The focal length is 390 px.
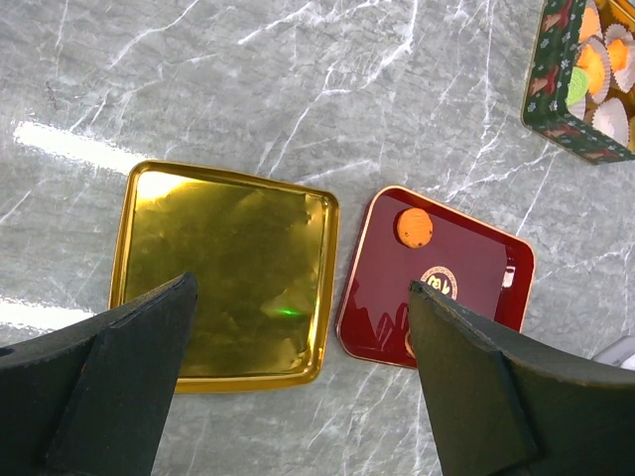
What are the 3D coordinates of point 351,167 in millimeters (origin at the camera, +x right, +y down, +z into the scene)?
(34, -70, 371)

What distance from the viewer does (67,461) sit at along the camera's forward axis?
0.252ft

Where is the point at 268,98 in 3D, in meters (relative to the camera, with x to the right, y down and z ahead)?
(-0.041, -0.123, 0.335)

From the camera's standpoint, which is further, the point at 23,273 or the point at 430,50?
the point at 430,50

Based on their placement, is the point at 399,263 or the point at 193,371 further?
the point at 399,263

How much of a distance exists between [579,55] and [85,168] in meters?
0.561

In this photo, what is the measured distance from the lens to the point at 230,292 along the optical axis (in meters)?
0.327

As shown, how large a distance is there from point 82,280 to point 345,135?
25.2 cm

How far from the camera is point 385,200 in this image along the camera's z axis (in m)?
0.383

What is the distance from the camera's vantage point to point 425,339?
0.410ft

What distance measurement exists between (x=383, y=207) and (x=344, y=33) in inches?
6.65

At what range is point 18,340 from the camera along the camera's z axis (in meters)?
0.267

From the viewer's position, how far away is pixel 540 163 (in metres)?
0.483

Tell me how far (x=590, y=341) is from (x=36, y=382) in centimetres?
65.5

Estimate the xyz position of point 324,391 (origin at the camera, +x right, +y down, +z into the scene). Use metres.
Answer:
(0.008, 0.143, 0.368)

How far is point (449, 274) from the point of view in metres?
0.423

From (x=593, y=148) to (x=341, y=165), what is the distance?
345 millimetres

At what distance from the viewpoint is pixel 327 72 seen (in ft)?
1.173

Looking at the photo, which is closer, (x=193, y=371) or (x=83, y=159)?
(x=83, y=159)

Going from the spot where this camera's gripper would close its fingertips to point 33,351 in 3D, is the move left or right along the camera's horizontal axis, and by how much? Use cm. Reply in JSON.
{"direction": "left", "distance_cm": 5.1}

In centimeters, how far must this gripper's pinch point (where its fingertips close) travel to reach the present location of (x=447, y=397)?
6.6

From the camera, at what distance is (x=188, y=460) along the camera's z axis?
0.318 m

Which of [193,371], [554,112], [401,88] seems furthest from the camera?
[554,112]

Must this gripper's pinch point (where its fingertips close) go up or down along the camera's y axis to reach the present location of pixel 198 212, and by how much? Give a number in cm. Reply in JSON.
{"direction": "up", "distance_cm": 4.0}

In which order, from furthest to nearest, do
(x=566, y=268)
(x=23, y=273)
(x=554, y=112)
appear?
1. (x=566, y=268)
2. (x=554, y=112)
3. (x=23, y=273)

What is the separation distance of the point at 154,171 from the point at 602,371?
0.980ft

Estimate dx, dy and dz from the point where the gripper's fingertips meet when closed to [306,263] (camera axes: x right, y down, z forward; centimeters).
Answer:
(-0.3, 0.3, 20.4)
